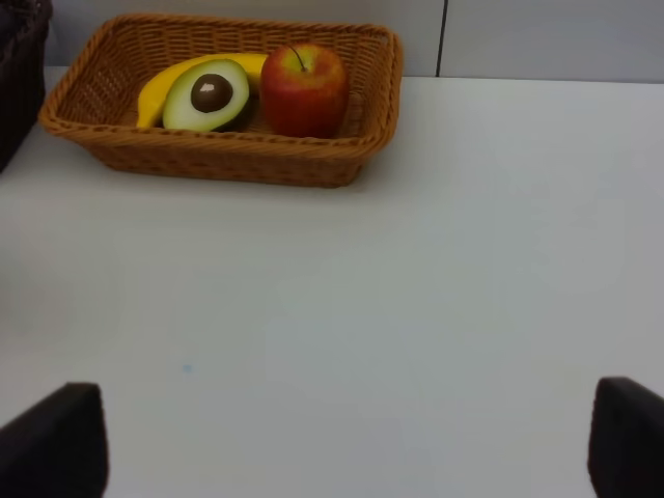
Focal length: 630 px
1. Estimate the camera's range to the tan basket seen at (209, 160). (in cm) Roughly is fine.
55
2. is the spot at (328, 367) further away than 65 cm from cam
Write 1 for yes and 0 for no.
0
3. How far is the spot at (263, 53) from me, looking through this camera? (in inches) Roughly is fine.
26
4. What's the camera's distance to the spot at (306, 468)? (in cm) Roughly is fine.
40
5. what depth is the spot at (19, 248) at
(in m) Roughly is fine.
0.51
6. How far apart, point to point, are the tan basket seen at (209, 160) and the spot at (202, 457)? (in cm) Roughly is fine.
25
